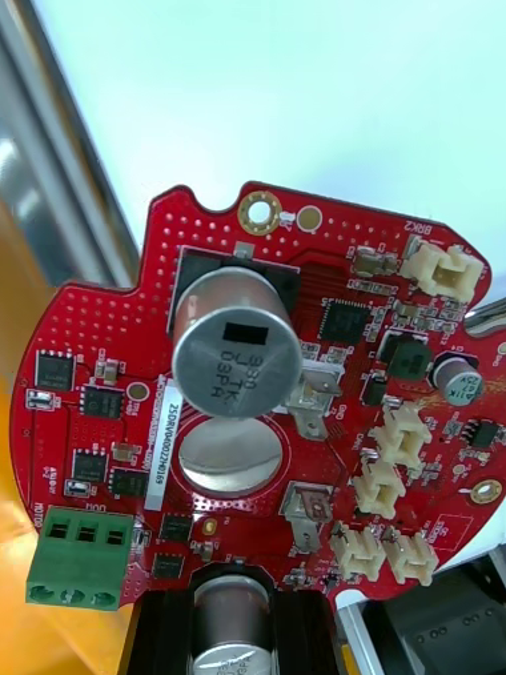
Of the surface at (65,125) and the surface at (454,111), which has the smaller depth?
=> The surface at (65,125).
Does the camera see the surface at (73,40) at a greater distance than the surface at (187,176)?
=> No.
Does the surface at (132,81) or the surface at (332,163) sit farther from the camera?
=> The surface at (332,163).
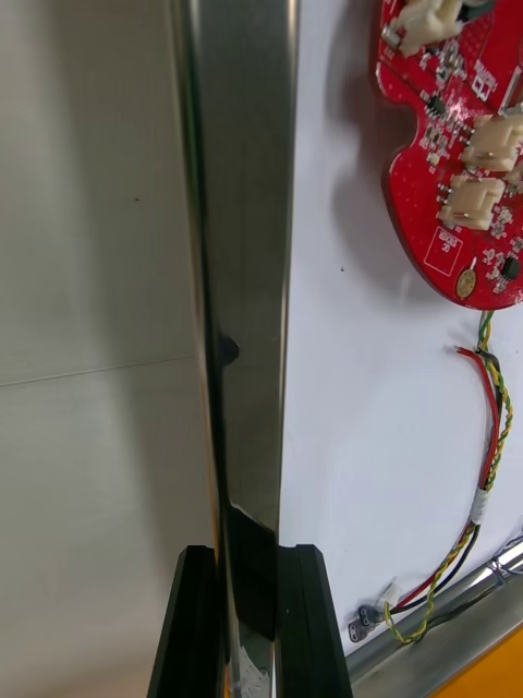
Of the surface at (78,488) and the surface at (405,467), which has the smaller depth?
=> The surface at (78,488).
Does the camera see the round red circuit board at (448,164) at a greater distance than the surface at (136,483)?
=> No.
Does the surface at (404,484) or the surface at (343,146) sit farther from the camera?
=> The surface at (404,484).
